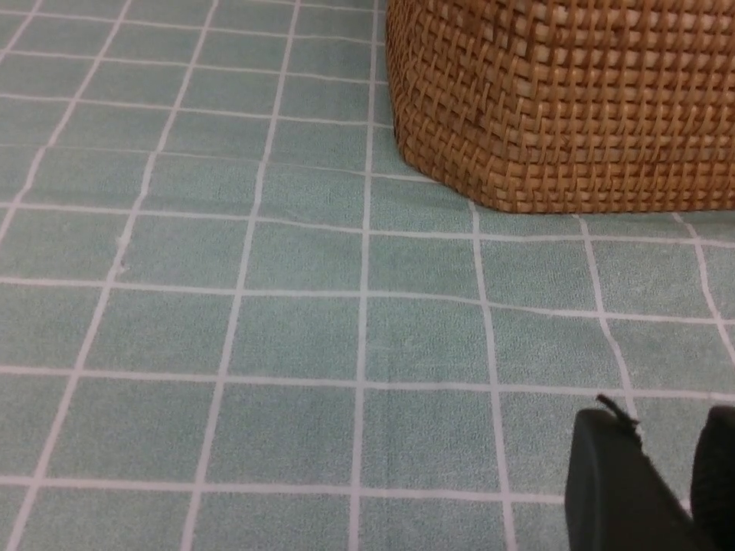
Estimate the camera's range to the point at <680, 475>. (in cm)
about 22.3 cm
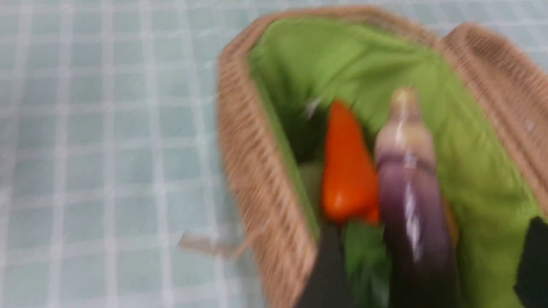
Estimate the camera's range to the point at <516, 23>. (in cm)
about 51.3 cm
